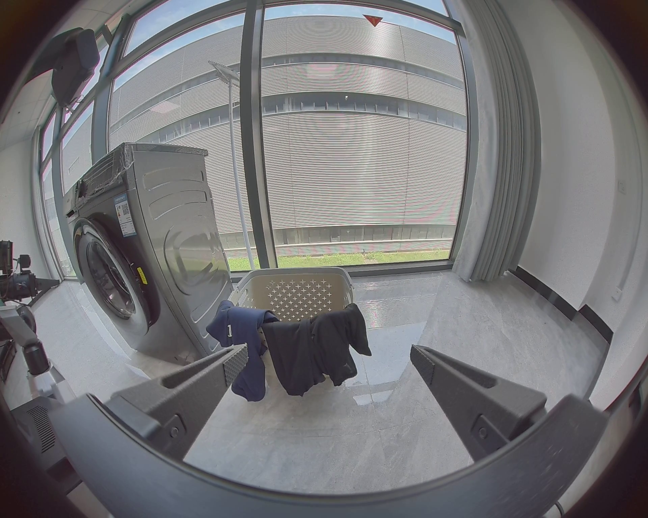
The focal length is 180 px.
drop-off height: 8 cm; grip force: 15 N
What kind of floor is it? It is a shiny, light grey floor that looks tiled.
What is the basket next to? The basket is next to the washing machine.
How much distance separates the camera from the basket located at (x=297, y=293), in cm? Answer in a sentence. I'd say 69.4 centimeters.
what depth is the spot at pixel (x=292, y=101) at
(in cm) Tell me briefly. 80.3 centimeters from the camera.
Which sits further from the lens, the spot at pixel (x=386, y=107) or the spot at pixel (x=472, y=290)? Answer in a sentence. The spot at pixel (x=472, y=290), it's more distant.
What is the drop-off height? The drop-off height is 8 cm.
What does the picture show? A wide-angle view past two gripper jaws shows a washing machine and a laundry basket with dark clothes hanging over its edge, in front of large windows.
